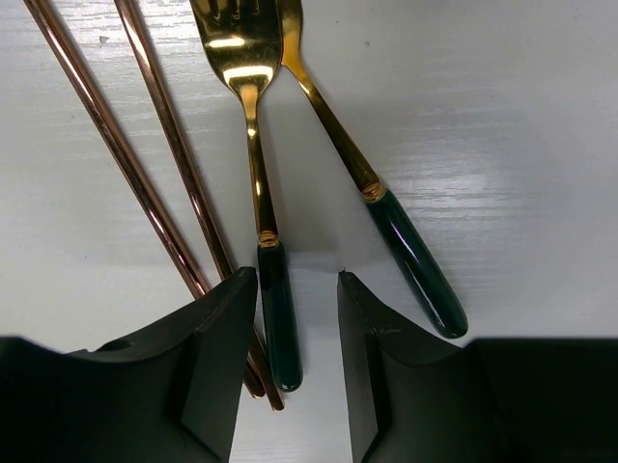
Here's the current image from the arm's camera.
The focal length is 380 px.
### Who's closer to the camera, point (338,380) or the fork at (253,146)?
The fork at (253,146)

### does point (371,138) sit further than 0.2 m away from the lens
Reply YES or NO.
NO

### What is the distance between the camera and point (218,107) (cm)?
12.2 cm

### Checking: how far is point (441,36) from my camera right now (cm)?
11.3 cm

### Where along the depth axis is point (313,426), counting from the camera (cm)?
21.1 cm

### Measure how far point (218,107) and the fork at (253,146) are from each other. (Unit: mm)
16 mm

